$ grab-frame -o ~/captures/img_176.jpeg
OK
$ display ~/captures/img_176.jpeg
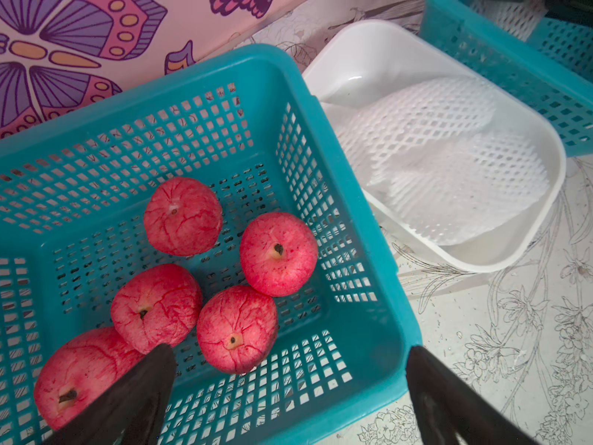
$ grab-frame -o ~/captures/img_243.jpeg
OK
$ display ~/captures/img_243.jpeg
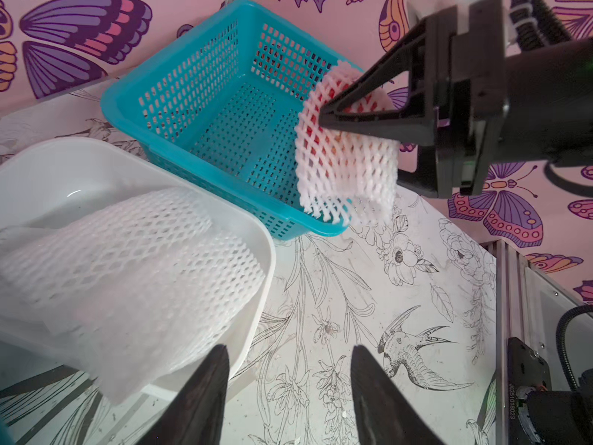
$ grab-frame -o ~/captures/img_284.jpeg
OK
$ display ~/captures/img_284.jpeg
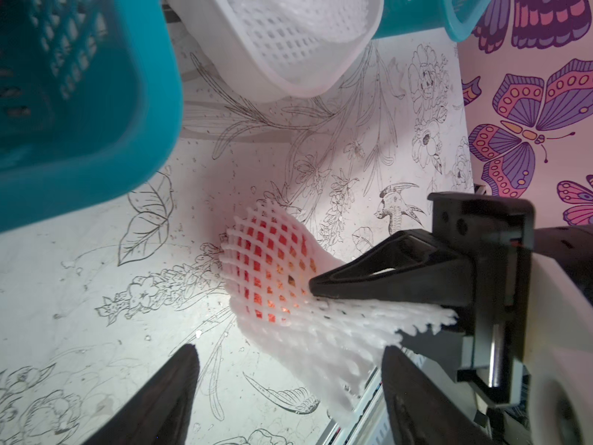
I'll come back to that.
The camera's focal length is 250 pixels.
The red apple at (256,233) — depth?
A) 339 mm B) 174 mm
B
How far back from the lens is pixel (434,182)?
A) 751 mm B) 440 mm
B
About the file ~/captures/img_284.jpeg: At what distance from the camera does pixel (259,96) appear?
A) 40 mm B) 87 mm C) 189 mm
C
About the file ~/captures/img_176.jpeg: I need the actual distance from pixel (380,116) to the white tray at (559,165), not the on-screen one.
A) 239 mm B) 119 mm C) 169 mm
C
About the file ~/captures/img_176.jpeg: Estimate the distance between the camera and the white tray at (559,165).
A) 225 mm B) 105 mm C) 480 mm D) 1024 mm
A
